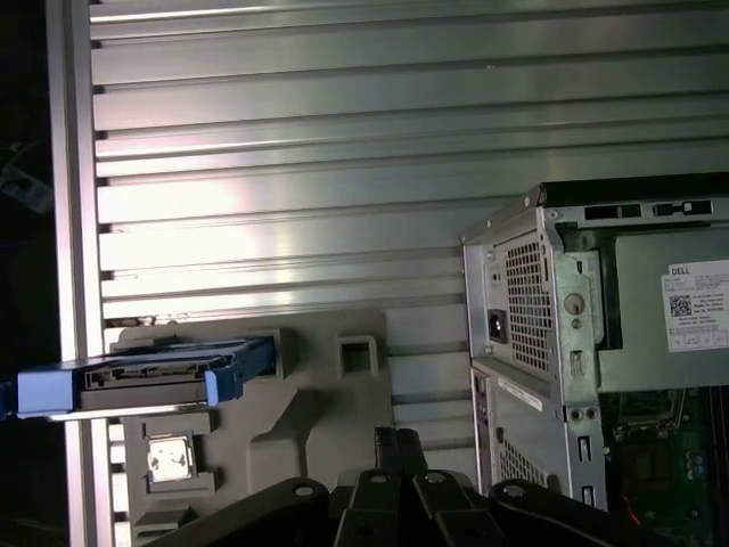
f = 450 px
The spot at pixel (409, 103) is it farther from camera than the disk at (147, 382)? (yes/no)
yes
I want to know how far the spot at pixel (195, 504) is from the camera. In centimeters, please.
35.7 cm
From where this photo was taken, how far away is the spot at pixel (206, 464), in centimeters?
35.9 cm
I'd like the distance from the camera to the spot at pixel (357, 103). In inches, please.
15.0 in
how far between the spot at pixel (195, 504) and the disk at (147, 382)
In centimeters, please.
19.3 cm
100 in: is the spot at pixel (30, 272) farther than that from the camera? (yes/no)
no
